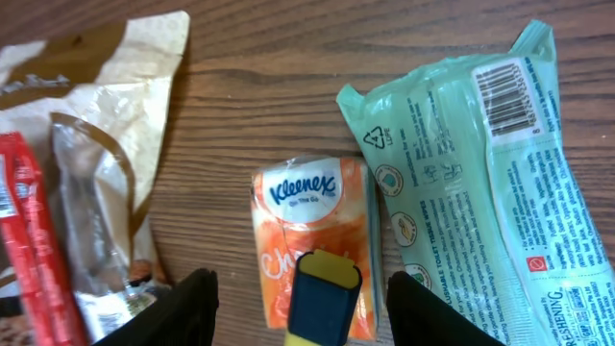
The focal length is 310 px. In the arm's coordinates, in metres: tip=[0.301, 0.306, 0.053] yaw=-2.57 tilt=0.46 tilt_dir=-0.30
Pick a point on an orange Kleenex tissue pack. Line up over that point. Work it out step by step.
Orange Kleenex tissue pack: pixel (314, 206)
Spot straight below the gripper: (320, 263)
Offset right in the image ≈ -0.006 m
Offset up in the image ≈ 0.018 m
Image right, in the arm's axes = (cos(yaw), sin(yaw)) = (cos(-2.57), sin(-2.57)) = (-0.841, -0.541)
Image up, in the arm's axes = (-sin(yaw), cos(yaw)) = (0.541, -0.841)
Move = offset right × image right + offset up × image up = -0.006 × (-0.841, -0.541) + 0.018 × (0.541, -0.841) = (0.015, -0.012) m
New position = tip + move = (0.301, 0.306) + (0.015, -0.012) = (0.316, 0.294) m
Length of the move = √(0.015² + (-0.012)²) = 0.019 m
Lined up before the move (within 0.02 m)? 0.019 < 0.02, so yes
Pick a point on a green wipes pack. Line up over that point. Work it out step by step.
Green wipes pack: pixel (455, 128)
Spot straight below the gripper: (320, 263)
Offset right in the image ≈ 0.046 m
Offset up in the image ≈ 0.050 m
Image right, in the arm's axes = (cos(yaw), sin(yaw)) = (cos(-2.57), sin(-2.57)) = (-0.841, -0.541)
Image up, in the arm's axes = (-sin(yaw), cos(yaw)) = (0.541, -0.841)
Move = offset right × image right + offset up × image up = 0.046 × (-0.841, -0.541) + 0.050 × (0.541, -0.841) = (-0.012, -0.067) m
New position = tip + move = (0.301, 0.306) + (-0.012, -0.067) = (0.289, 0.239) m
Length of the move = √((-0.012)² + (-0.067)²) = 0.068 m
Lined up before the move (within 0.02 m)? 0.068 ≥ 0.02, so no
